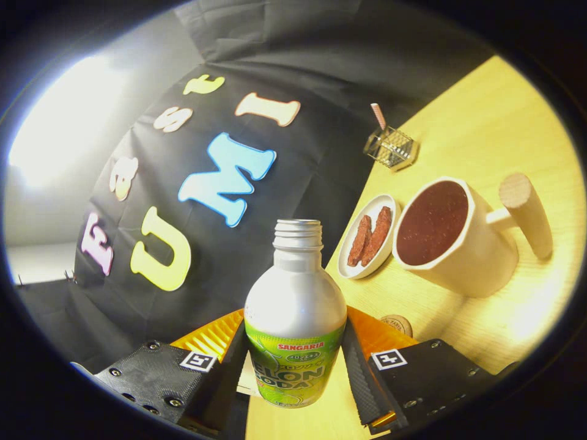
**Can you tell if point (203, 114) is more than 1500 mm away from the camera?**
no

**Can you tell if point (351, 85) is more than 400 mm away from the camera?**
yes

**Can you tell if point (306, 316) is more than 70 mm away from the camera?**
yes

**Can you tell if point (362, 336) is more than 180 mm away from the camera?**
no

**Can you tell if point (124, 242) is more than 360 mm away from the camera?**
yes

**Can you tell if point (355, 273) is more than 200 mm away from the camera?**
yes

**distance camera point (296, 265)
Measure in millimeters. Number only.**
103

**How far is point (306, 316) from point (355, 273), in millimeters? Number only.**
283

